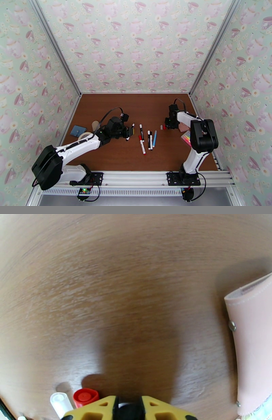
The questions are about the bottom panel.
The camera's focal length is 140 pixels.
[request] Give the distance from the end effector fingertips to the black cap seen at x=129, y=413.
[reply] about 0.5 inches
